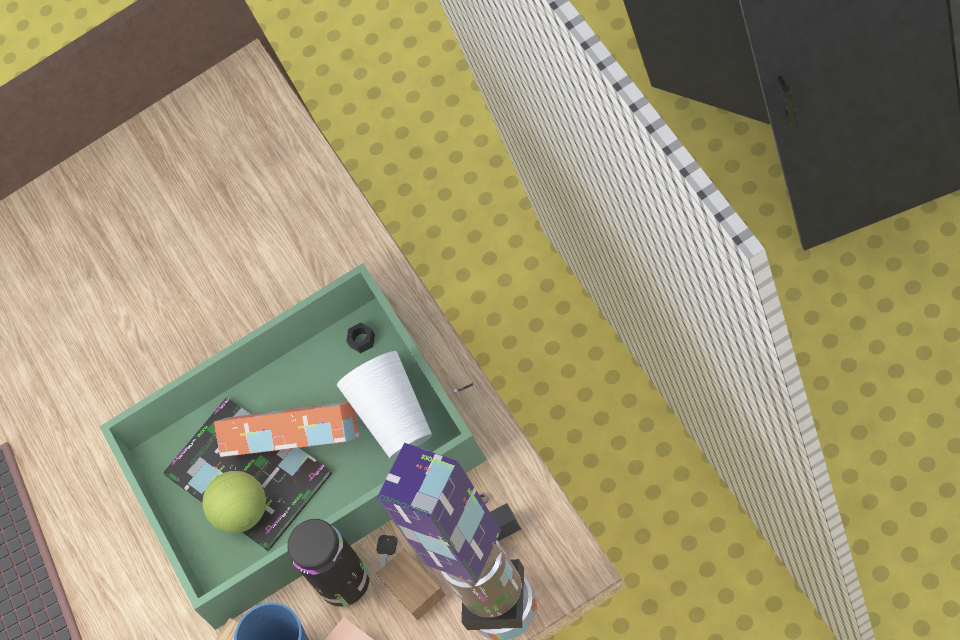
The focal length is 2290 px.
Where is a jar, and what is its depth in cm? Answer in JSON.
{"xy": [328, 562], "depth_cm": 272.1}
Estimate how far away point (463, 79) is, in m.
4.256
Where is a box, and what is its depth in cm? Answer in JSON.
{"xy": [439, 512], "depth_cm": 242.8}
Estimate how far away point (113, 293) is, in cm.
313.0
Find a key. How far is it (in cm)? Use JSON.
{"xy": [386, 547], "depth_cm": 285.2}
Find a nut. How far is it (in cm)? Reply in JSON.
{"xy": [357, 332], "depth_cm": 299.4}
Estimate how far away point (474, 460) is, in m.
2.861
